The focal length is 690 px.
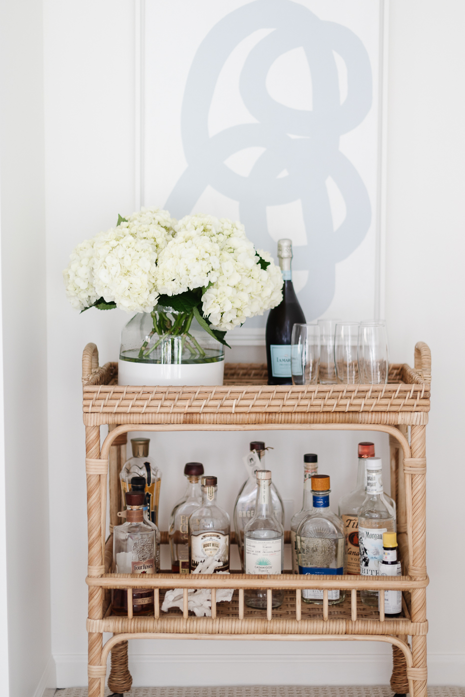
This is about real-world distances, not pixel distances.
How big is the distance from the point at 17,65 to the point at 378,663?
5.72 ft

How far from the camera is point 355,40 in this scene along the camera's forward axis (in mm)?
1748

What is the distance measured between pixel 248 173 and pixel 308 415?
70 cm

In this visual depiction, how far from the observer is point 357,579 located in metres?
1.44

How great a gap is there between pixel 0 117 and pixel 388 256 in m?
0.99

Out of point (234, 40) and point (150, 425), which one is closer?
point (150, 425)

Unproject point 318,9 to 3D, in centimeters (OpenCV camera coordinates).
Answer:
(22, -87, 175)

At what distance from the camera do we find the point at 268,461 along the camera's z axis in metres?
1.84

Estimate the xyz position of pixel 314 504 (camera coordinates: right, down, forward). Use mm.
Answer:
(180, 340, 1516)

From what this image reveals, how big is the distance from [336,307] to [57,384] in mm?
763

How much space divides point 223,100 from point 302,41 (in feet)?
0.83

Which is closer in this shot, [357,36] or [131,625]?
[131,625]

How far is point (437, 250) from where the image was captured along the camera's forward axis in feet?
5.89

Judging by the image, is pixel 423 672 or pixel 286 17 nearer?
pixel 423 672

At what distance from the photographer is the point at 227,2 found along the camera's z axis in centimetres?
175

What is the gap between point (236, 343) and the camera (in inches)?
71.2

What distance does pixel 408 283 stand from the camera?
1.80 metres

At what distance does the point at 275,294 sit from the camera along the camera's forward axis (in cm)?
149

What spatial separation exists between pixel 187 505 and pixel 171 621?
0.30m

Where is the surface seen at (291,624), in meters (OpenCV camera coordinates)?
(0.12, 0.58, 1.45)

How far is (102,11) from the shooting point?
5.80 feet
